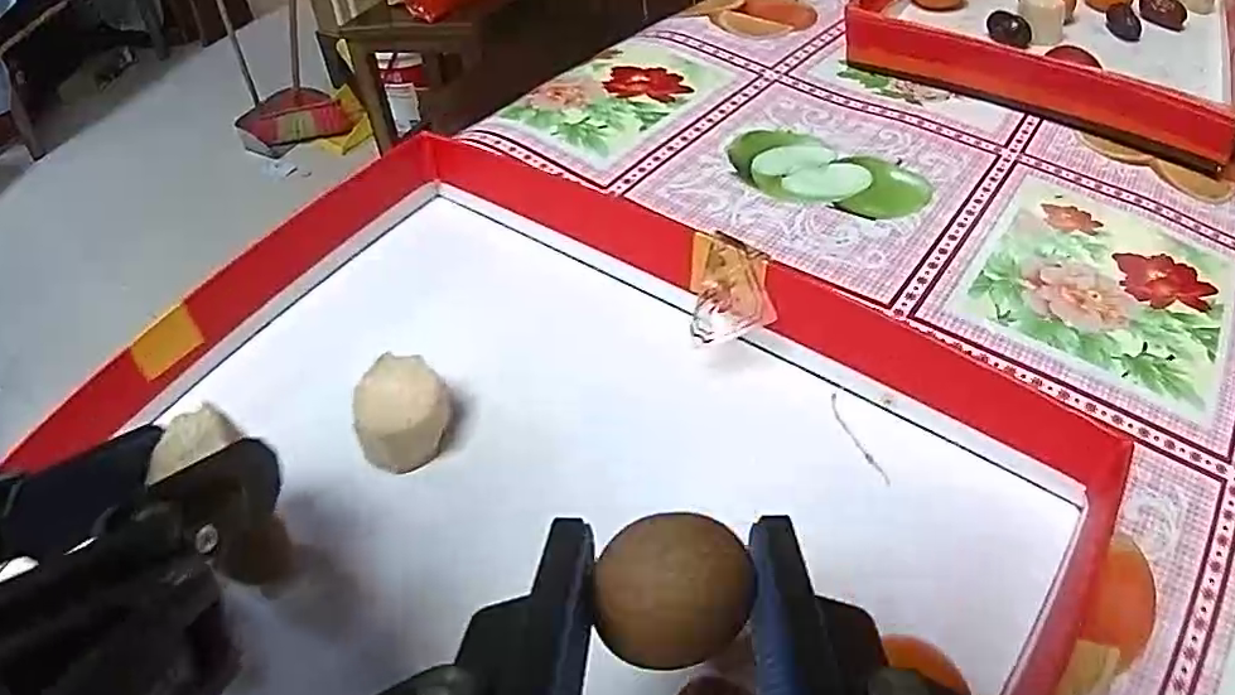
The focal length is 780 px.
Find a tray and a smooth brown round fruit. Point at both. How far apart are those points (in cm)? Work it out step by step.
Tray: pixel (1167, 93), depth ≈ 26.8 cm
Smooth brown round fruit: pixel (676, 572), depth ≈ 10.2 cm
Difference across the image ≈ 25.4 cm
Depth difference = 26.8 - 10.2 = 16.6 cm
Distance = sqrt(difference across the image^2 + depth difference^2) = sqrt(25.4^2 + 16.6^2) = 30.3 cm
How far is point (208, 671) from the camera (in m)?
0.086
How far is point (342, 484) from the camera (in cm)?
20.1
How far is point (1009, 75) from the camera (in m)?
0.313
